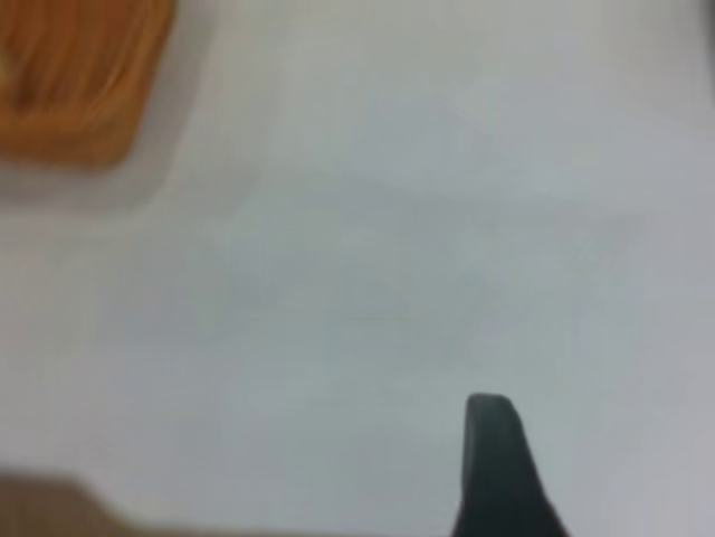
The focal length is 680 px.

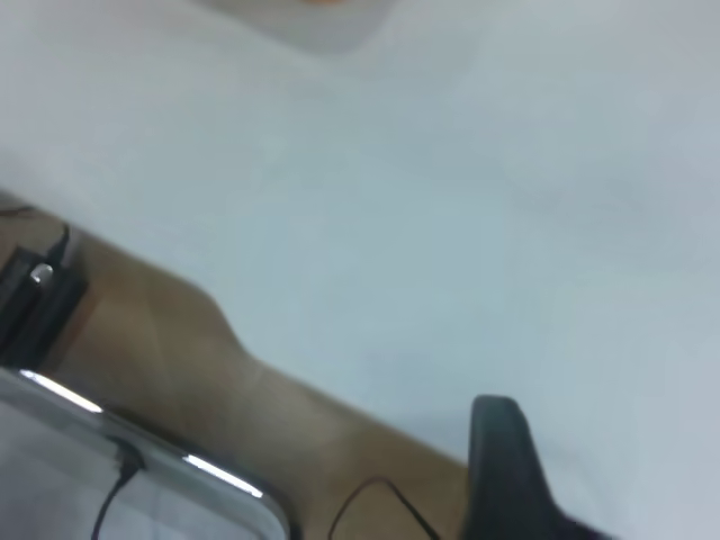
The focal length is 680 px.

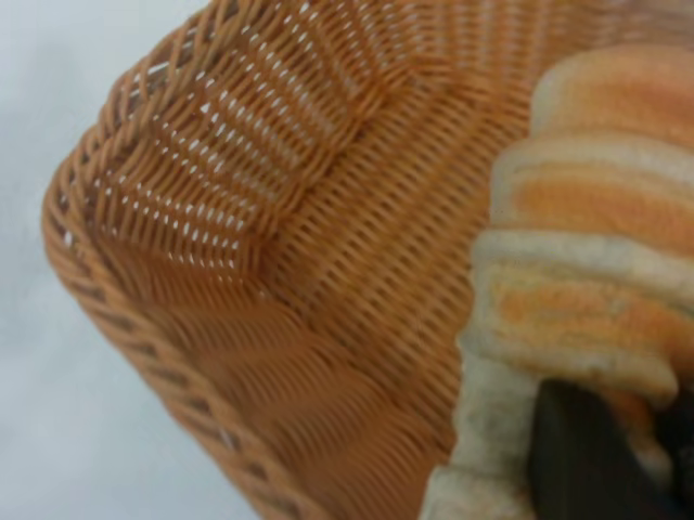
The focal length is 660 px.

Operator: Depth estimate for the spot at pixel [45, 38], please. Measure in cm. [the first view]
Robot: 49.4
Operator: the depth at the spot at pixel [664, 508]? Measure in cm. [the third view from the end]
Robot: 39.7
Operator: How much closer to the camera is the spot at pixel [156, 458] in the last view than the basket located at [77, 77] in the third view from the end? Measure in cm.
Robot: 19.9
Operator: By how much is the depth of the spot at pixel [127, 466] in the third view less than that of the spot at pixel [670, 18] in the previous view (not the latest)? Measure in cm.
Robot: 13.6
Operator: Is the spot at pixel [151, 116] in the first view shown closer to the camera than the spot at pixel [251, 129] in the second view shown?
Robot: no
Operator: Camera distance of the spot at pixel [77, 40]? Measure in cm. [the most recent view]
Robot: 37.3
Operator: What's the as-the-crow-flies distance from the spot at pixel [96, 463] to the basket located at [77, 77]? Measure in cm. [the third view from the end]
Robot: 27.1
